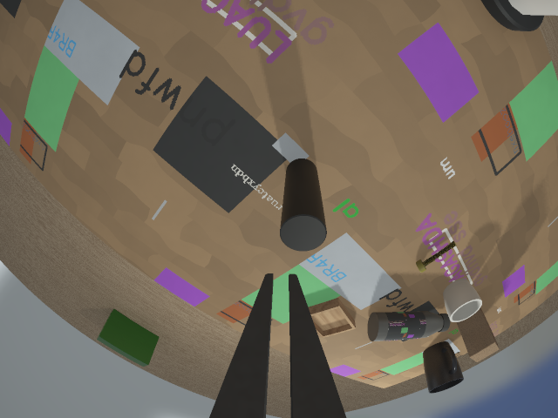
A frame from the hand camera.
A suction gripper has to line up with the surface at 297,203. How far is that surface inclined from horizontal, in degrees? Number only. 90
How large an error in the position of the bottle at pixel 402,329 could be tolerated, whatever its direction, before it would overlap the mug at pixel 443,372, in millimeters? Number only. 93
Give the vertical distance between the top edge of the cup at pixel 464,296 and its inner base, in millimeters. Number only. 41
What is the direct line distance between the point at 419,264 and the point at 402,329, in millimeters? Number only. 107
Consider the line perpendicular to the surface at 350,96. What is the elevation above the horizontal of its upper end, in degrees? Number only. 90
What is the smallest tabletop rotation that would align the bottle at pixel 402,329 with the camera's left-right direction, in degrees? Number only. 5
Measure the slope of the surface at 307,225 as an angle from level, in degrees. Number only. 0
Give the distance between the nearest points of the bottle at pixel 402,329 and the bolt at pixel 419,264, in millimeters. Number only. 85
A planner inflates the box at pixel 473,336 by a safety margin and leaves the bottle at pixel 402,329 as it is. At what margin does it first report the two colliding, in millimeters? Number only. 24
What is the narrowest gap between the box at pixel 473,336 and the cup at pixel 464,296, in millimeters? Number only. 33
